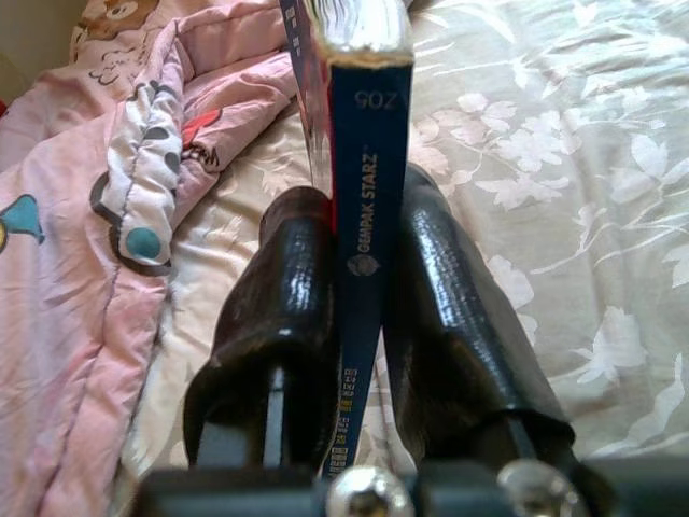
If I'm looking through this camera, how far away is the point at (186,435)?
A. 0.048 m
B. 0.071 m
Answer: B.
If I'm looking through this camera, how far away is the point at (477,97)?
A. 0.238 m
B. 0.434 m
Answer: B.
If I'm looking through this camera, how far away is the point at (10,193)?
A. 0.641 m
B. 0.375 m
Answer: B.
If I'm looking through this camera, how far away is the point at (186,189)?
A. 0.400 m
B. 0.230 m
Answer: A.
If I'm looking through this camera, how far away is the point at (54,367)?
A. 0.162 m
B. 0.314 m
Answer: B.
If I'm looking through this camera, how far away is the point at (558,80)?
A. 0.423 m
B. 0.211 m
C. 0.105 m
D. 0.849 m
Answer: A.
